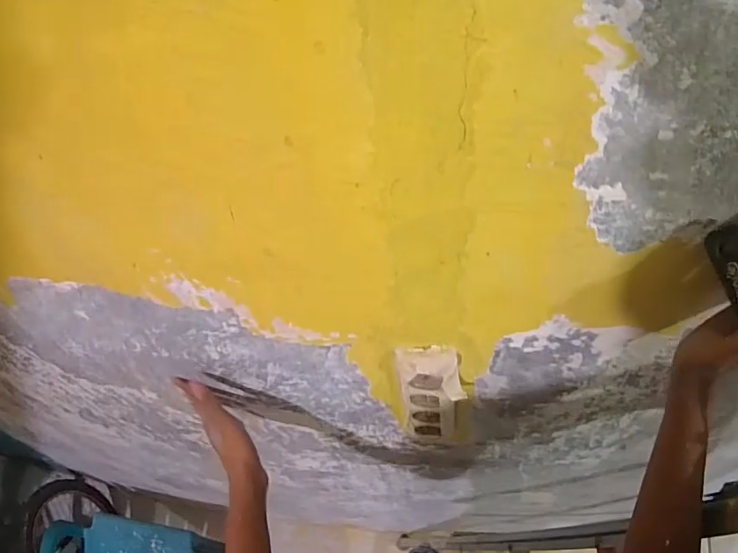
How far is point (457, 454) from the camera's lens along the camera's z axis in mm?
779

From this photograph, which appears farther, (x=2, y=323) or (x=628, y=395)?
(x=2, y=323)

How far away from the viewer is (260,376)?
0.599 meters

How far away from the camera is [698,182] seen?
0.907ft

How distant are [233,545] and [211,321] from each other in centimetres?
23.1

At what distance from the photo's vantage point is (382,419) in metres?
0.676

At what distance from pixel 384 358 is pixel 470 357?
8.2cm

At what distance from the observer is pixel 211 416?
0.573m

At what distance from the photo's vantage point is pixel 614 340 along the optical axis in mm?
450

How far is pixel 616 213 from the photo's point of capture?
1.021 feet

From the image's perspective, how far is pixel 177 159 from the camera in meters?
0.321

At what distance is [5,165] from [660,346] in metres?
0.583

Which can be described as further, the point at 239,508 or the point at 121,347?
the point at 121,347

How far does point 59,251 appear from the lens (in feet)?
1.424

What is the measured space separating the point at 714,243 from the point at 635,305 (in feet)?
0.368

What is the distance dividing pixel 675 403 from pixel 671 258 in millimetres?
111

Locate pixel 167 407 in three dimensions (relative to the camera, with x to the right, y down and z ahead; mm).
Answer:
(-317, 203, 788)

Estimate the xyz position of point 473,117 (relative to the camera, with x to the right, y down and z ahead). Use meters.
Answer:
(0.053, -0.082, 0.266)

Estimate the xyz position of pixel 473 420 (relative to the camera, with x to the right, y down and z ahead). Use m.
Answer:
(0.128, 0.179, 0.646)

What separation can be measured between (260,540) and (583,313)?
398 mm
